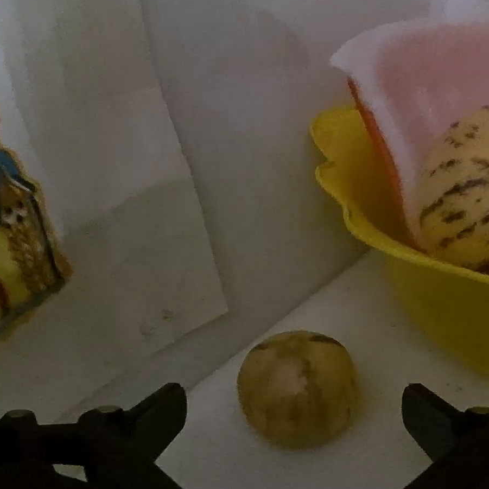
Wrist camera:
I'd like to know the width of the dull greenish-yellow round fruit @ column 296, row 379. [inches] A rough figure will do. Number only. 2
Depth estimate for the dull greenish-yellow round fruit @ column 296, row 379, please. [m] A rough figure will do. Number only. 0.15
